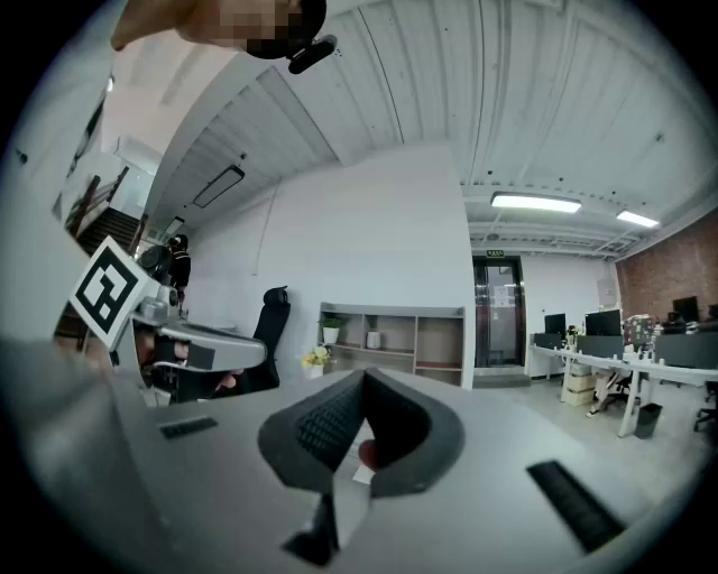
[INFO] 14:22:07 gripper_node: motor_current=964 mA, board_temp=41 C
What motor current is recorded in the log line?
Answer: The recorded motor current is 964 mA.
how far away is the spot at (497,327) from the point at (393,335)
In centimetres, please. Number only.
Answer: 325.6
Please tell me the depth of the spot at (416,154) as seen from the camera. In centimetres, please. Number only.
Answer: 125.5
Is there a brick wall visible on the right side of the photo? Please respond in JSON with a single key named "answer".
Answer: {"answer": "yes"}
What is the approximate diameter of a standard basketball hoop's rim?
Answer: The rim of a standard basketball hoop is approximately 46 centimetres (18 inches) in diameter.
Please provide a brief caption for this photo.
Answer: Fisheye view of a gripper above an office table
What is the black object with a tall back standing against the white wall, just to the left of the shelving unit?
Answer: An office chair
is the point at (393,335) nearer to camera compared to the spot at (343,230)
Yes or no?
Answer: yes
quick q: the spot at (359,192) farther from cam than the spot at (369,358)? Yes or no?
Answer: yes
